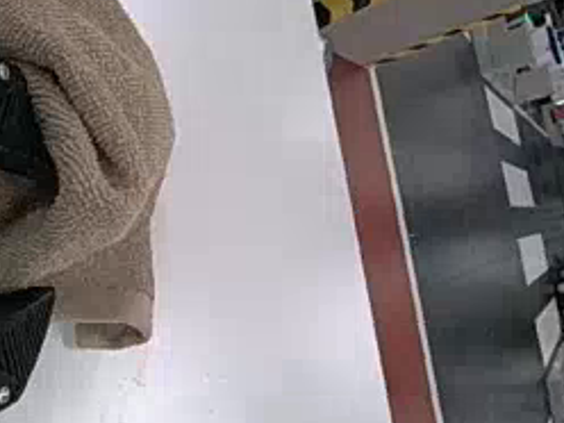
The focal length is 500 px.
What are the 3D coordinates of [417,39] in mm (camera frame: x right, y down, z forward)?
(689, -888, 2680)

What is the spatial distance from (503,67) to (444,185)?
11.407 ft

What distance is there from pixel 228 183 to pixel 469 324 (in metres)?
3.71

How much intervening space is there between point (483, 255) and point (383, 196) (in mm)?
2055

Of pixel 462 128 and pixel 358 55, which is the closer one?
pixel 358 55

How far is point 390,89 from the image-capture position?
10.781 feet

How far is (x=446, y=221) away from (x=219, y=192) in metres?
3.63

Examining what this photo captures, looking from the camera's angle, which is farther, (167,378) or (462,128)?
(462,128)

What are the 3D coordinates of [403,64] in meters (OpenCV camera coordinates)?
(0.847, -1.038, 3.654)

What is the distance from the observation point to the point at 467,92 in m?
5.32

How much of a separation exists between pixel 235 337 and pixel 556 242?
30.252ft

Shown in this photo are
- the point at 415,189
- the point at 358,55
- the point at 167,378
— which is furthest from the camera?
the point at 415,189

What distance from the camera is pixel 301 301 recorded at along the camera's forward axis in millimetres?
371

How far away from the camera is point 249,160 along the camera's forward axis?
354 millimetres

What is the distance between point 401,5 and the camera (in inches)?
90.06

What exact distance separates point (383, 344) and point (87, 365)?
2.33m

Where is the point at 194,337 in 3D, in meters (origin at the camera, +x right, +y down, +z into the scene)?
(-0.050, 0.071, 0.273)

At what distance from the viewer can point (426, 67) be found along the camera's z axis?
13.640 ft

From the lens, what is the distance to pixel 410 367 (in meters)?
2.62

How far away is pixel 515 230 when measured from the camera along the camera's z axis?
5898 millimetres

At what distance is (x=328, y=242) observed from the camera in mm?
426

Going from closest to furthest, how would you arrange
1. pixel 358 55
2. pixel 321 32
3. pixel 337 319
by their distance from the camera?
pixel 337 319 < pixel 321 32 < pixel 358 55

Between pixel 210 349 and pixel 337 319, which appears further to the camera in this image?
pixel 337 319
